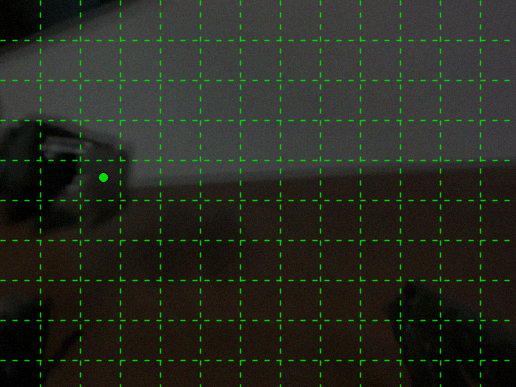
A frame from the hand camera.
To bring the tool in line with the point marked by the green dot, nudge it left.
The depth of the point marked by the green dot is 35.3 centimetres.
